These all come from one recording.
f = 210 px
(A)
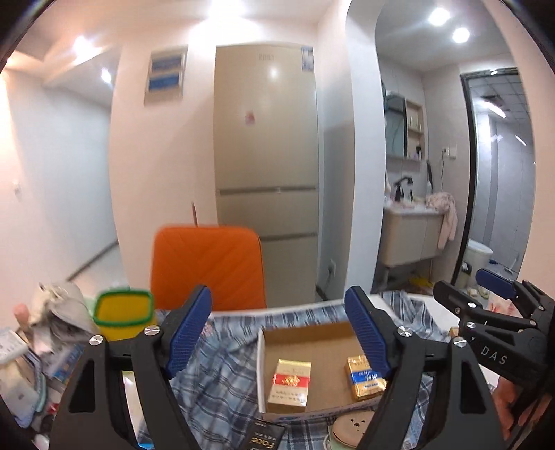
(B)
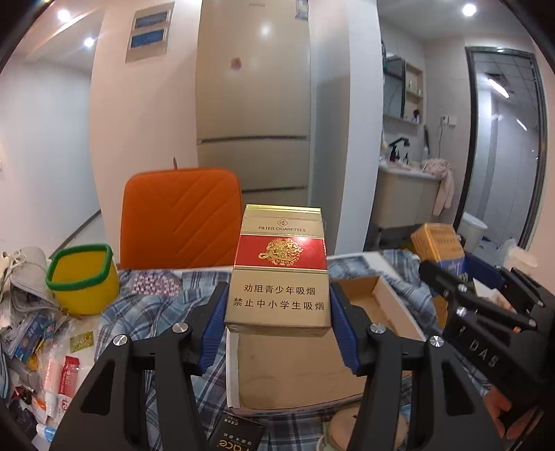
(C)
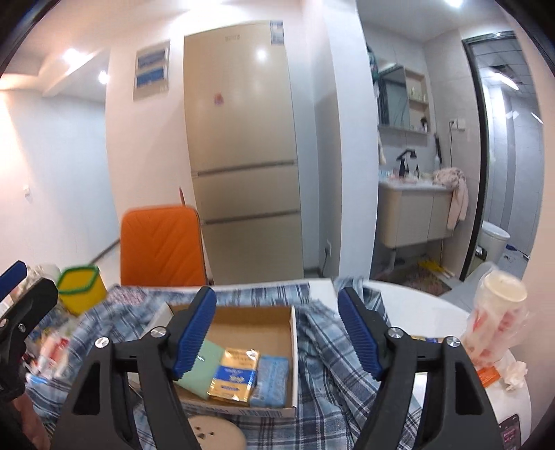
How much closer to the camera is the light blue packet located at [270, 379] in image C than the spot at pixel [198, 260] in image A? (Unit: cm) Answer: 34.7 centimeters
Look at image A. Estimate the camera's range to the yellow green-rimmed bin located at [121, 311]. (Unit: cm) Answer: 34.2 centimeters
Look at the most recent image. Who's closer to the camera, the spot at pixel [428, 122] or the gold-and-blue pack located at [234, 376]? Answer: The gold-and-blue pack located at [234, 376]
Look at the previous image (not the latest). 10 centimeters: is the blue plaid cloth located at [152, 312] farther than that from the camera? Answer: Yes
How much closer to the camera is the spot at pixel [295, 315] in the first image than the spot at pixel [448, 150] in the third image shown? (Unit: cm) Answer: 84.0 centimeters
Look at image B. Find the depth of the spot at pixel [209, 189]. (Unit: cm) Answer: 45.8 centimeters
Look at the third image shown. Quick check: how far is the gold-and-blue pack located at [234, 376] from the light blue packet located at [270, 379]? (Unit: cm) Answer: 5.1 centimeters
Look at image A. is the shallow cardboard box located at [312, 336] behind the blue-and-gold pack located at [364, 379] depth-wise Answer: Yes
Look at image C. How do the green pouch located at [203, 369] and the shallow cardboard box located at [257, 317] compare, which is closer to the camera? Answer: The green pouch
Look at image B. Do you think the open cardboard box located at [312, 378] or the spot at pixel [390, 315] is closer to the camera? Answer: The open cardboard box located at [312, 378]
